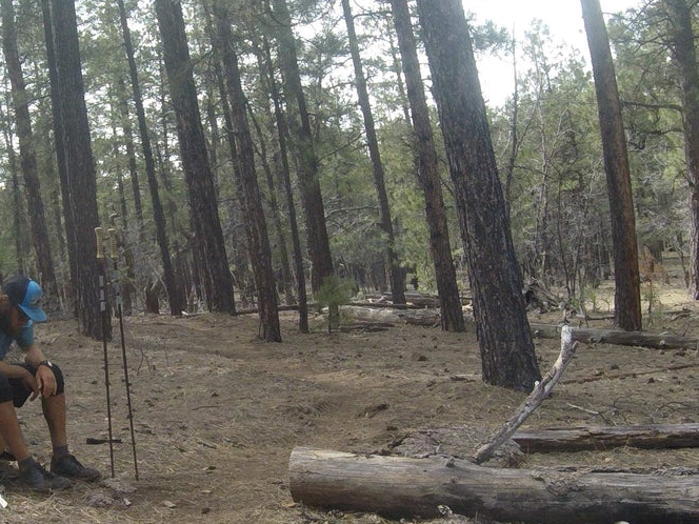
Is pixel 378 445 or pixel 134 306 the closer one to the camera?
pixel 378 445

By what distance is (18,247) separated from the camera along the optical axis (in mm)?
28331

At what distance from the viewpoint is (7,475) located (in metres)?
6.08

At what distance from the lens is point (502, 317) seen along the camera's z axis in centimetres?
903

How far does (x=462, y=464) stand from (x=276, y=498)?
1.29m

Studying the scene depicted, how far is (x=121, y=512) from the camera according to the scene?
575cm

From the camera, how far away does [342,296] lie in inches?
612

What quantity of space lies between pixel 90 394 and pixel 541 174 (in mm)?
9917

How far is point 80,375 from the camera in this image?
11053 millimetres

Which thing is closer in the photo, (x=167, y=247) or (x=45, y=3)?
(x=45, y=3)

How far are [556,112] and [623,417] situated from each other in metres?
13.6

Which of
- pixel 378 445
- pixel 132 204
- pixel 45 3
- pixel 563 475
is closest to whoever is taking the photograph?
pixel 563 475

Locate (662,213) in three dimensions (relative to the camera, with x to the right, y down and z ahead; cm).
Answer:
(1116, -188, 3840)

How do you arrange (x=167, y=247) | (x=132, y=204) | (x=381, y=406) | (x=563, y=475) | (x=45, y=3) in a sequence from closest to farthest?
(x=563, y=475), (x=381, y=406), (x=45, y=3), (x=167, y=247), (x=132, y=204)

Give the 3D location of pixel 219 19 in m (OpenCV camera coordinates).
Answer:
(-1.95, -3.54, 13.71)

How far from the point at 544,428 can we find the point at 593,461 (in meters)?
0.78

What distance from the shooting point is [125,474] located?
6.66m

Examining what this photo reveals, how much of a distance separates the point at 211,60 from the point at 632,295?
7066 mm

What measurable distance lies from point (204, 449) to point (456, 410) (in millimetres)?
2127

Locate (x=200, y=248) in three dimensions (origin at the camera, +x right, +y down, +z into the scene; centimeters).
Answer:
(-331, -29, 2042)

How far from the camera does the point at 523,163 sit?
2003 centimetres

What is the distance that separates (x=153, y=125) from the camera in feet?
94.4

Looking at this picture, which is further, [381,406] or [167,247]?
[167,247]
